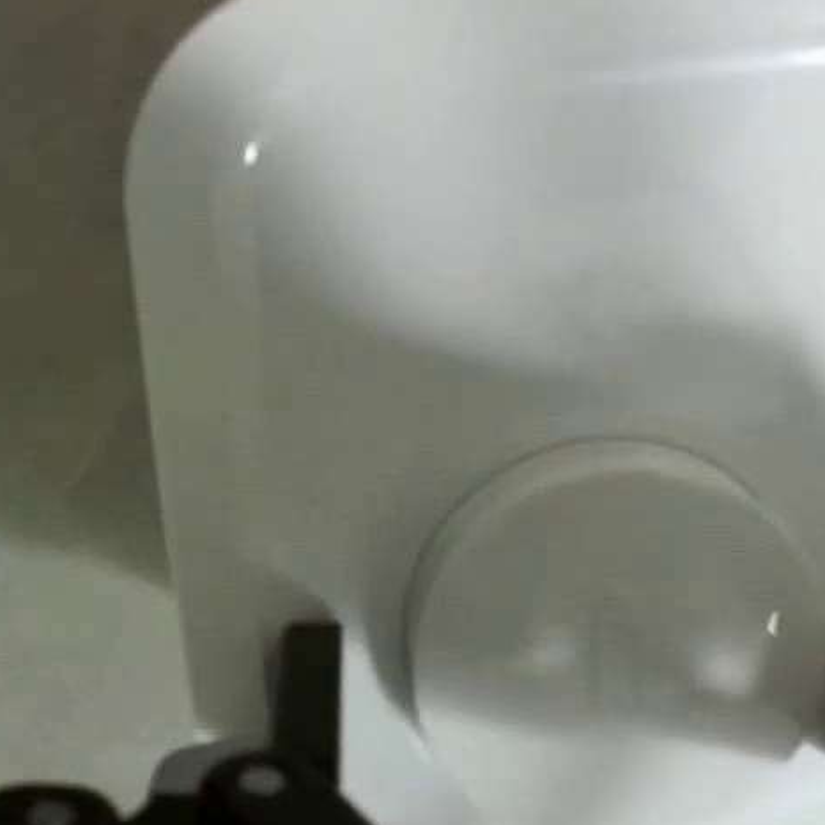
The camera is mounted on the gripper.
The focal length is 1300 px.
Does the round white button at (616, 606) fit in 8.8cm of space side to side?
yes

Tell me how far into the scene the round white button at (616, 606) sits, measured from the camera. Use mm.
~167mm

